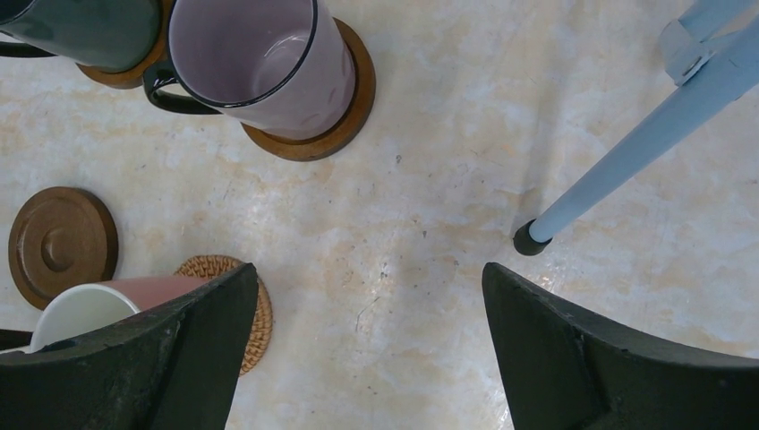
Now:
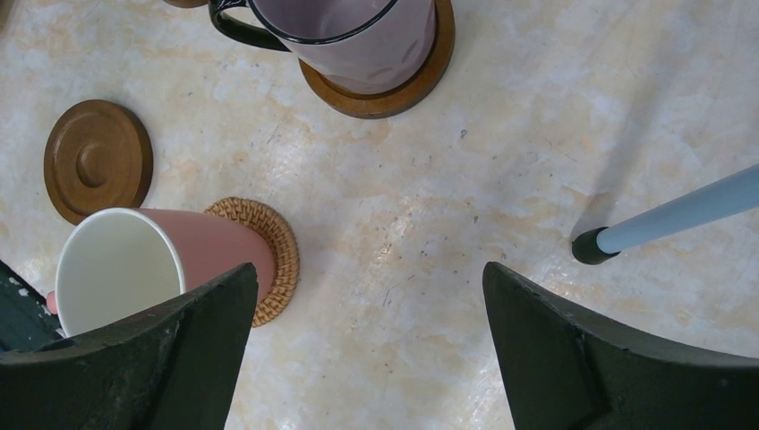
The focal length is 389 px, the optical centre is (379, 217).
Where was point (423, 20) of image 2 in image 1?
[338, 67]
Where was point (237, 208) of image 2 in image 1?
[204, 265]
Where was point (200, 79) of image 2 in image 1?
[152, 151]
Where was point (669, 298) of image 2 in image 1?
[607, 272]
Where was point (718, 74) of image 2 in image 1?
[602, 71]
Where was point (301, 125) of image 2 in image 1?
[251, 177]
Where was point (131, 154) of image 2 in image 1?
[94, 232]
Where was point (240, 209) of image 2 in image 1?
[207, 265]
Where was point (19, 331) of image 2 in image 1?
out of view
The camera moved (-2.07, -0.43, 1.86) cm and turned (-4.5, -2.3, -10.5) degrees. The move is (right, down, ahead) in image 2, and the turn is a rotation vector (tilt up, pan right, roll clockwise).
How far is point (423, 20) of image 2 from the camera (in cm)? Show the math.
Match in image 1: (338, 67)
Lens distortion: small
With the camera's turn undone = (338, 67) rotated by (4.5, 2.3, 10.5) degrees = (384, 27)
Parallax in x = 384 - 423 = -39 px
Pixels from centre = 384 - 379 = 5 px
Depth = (focal length · move right - pixels from centre · move ahead) / parallax = (389 · (-2.07) - 5 · 1.86) / (-39) = (-805.23 - 9.3) / (-39) = -814.53 / (-39) = 20.9 cm
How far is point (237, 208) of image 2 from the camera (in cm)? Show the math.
Match in image 1: (204, 265)
Lens distortion: small
With the camera's turn undone = (204, 265) rotated by (4.5, 2.3, 10.5) degrees = (220, 203)
Parallax in x = 220 - 237 = -17 px
Pixels from centre = 220 - 379 = -159 px
Depth = (focal length · move right - pixels from centre · move ahead) / parallax = (389 · (-2.07) - (-159) · 1.86) / (-17) = (-805.23 - (-295.74)) / (-17) = -509.49 / (-17) = 30.0 cm
